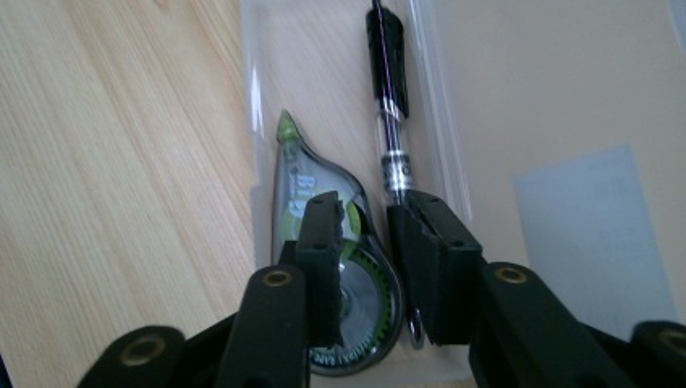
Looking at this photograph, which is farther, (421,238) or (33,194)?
(33,194)

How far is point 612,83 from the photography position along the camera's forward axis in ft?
0.514

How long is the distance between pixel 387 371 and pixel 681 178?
0.147m

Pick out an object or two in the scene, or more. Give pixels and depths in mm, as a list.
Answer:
- black pen (387, 49): 151 mm

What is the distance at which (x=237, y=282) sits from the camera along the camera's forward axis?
0.146 meters

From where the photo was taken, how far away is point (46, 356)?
14.1 cm

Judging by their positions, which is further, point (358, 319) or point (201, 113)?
point (201, 113)

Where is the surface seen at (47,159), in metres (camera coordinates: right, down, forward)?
(-0.132, -0.015, 0.156)

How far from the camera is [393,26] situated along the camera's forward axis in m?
0.152

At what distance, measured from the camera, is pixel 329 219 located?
0.090 metres

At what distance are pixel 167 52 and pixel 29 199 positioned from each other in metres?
0.089

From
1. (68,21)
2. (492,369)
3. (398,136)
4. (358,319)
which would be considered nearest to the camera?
(492,369)

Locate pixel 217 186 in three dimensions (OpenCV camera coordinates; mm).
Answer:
(-54, -3, 153)

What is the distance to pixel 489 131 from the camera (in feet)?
0.505

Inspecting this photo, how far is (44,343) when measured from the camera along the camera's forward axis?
0.142m

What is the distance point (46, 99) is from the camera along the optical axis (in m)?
0.161

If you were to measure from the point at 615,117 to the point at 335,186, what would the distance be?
0.422ft

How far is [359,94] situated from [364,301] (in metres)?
0.091
